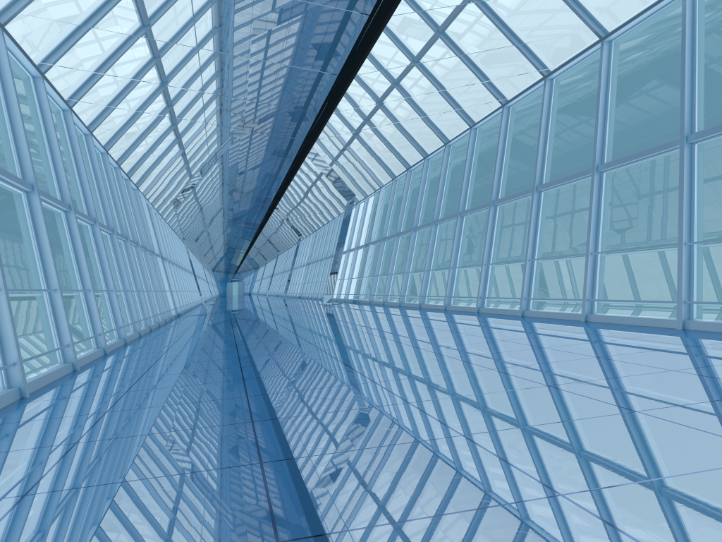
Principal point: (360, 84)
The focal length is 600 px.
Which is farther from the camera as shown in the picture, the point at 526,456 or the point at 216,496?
the point at 526,456

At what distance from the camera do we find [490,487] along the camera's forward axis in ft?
7.44

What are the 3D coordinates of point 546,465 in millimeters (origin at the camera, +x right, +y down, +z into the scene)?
(770, 1575, 2473)

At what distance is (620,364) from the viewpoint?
15.7 feet

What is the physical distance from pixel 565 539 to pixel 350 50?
20.0ft

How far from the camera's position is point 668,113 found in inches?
1796

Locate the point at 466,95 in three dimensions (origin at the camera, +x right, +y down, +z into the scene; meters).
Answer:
(2.09, 0.21, 11.85)

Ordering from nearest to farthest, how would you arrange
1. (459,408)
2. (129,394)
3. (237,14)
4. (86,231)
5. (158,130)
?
1. (459,408)
2. (129,394)
3. (237,14)
4. (158,130)
5. (86,231)

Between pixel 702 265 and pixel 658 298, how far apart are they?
5124 mm

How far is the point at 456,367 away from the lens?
5267mm

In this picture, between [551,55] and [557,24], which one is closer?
[557,24]

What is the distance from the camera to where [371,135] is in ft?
43.3

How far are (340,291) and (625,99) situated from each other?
30.4 metres

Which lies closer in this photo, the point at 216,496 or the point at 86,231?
the point at 216,496

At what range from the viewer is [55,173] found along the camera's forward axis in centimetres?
962

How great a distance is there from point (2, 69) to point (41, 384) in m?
4.21

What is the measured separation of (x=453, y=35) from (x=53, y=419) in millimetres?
5868

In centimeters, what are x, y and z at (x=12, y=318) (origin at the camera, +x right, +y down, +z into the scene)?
(-322, 216, 551)

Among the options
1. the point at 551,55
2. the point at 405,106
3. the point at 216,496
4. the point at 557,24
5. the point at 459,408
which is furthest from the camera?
the point at 405,106

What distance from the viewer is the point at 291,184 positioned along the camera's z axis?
17255mm

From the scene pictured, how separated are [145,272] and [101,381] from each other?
11.5 meters

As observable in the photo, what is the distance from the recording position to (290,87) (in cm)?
915

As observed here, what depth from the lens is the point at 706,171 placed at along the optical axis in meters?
44.4
